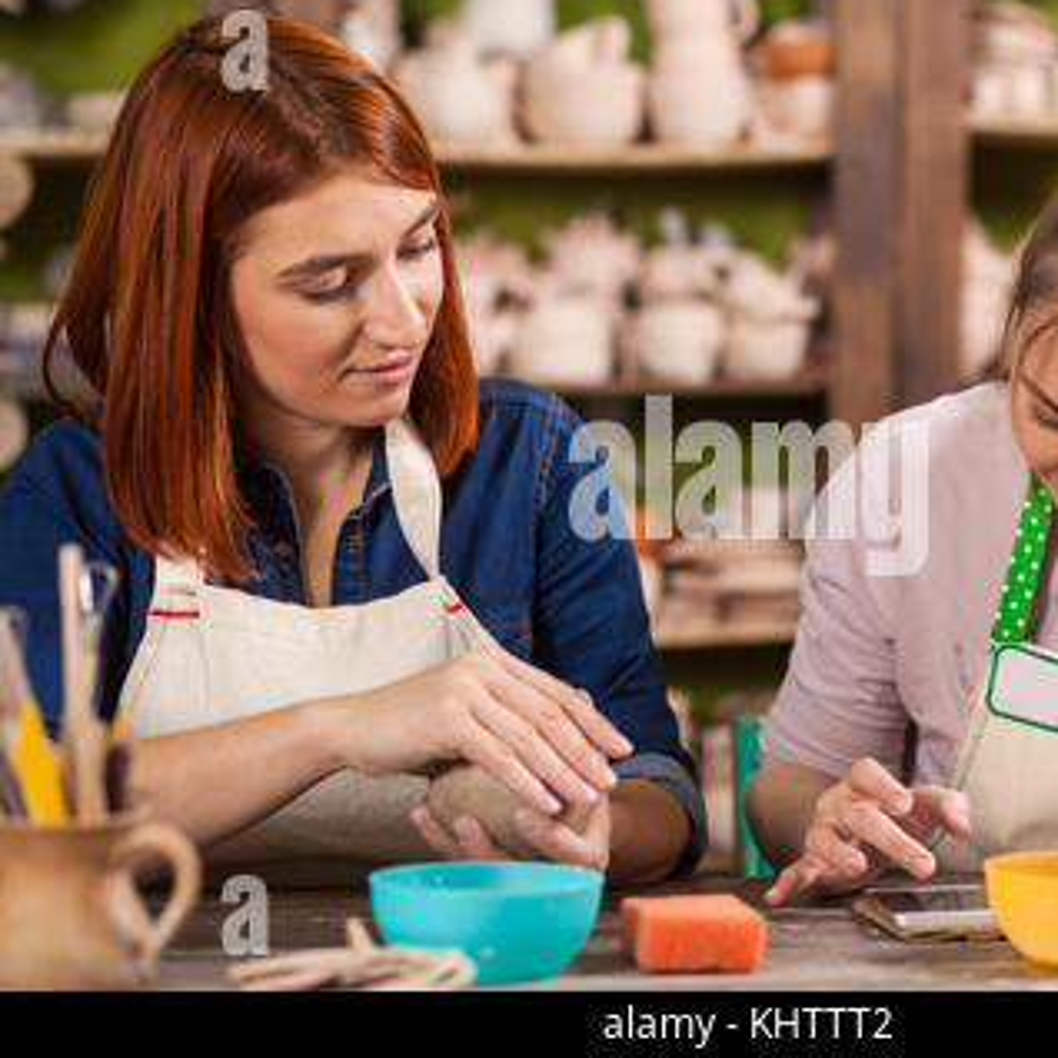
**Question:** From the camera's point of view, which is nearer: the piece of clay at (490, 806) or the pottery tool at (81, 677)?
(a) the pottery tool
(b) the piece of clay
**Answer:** (a)

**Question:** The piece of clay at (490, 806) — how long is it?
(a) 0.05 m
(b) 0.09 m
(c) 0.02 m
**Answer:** (b)

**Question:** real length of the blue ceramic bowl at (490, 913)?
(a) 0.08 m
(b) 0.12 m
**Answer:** (b)

